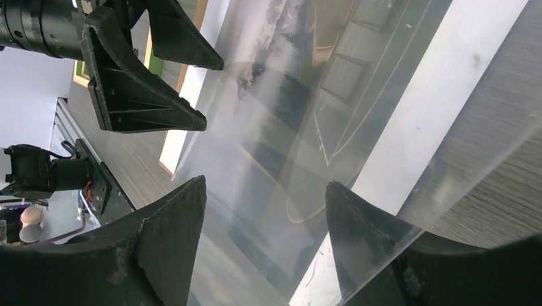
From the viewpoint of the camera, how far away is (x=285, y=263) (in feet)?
0.914

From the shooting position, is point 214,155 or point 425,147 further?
point 214,155

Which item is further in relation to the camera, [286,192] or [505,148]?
[286,192]

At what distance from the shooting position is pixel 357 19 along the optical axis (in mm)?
234

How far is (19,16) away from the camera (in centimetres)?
21.9

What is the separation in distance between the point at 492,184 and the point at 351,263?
0.431 ft

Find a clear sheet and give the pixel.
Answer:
(417, 185)

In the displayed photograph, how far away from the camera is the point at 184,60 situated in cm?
32.2

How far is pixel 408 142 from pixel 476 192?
0.168 feet

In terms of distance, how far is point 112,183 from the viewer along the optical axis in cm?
53.7

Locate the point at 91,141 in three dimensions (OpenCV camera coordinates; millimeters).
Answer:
(-375, -23, 615)

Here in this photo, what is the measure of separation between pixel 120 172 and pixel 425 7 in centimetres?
51.1

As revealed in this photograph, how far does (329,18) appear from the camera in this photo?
0.250 m

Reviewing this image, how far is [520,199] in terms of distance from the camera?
17.0cm

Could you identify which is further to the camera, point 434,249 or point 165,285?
point 165,285

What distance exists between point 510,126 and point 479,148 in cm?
2.0

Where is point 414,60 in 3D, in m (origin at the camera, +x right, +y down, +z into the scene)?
(0.100, -0.064, 0.206)

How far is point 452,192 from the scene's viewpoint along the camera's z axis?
0.630 feet
